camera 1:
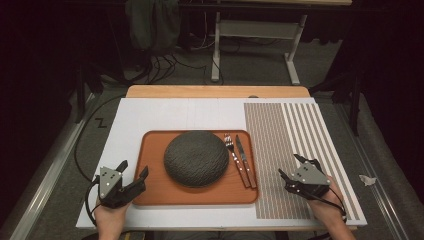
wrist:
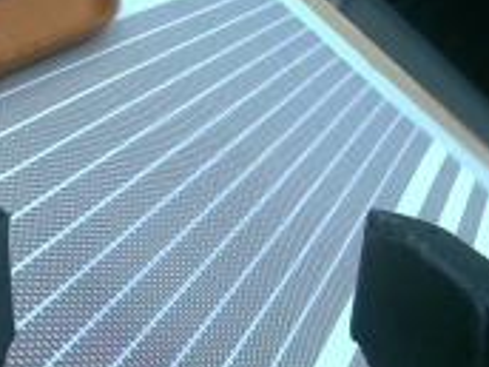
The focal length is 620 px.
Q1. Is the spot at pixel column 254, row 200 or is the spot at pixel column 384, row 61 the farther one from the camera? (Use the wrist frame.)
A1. The spot at pixel column 384, row 61

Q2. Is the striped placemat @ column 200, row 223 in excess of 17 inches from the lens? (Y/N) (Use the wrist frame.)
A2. N

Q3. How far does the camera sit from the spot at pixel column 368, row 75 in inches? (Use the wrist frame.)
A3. About 16.0 inches

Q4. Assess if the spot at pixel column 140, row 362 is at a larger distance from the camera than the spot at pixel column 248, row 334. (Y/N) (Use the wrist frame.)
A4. N

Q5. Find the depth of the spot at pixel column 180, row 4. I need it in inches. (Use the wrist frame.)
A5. About 12.6 inches

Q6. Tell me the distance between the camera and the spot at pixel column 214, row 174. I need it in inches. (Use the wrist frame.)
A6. About 9.7 inches

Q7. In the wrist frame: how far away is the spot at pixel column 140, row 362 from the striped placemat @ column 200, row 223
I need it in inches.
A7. About 2.6 inches

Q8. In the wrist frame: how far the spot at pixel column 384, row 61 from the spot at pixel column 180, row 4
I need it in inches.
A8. About 7.5 inches

